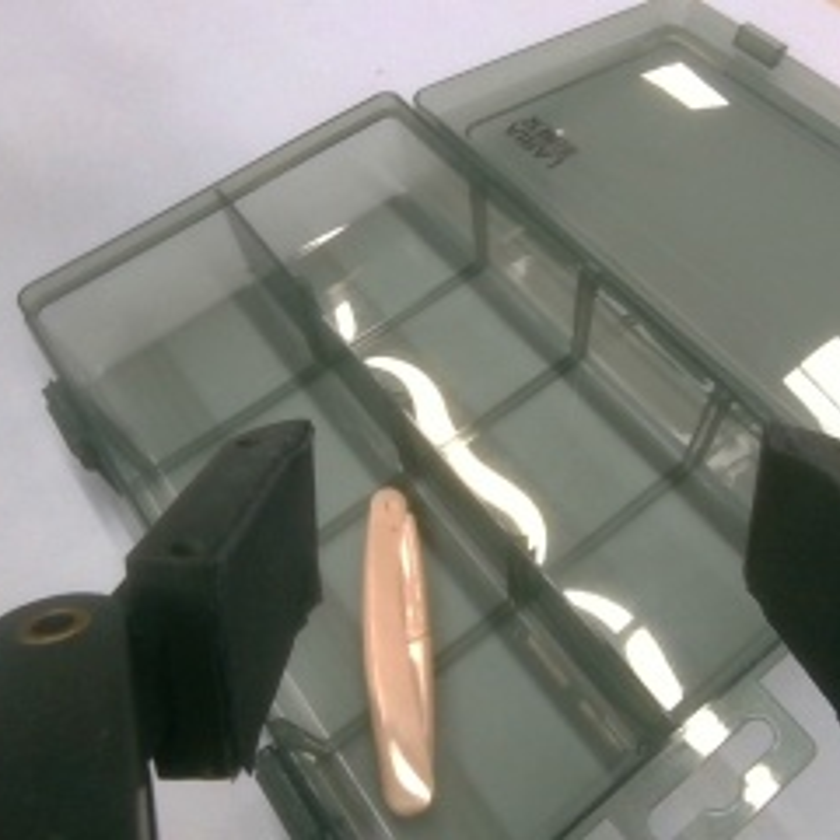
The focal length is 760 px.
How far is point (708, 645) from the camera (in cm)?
19.4
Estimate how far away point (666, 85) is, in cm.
29.4
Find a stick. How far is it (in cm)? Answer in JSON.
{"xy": [400, 673], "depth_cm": 18.6}
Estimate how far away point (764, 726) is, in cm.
15.1
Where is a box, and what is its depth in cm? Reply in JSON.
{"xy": [159, 330], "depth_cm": 25.2}
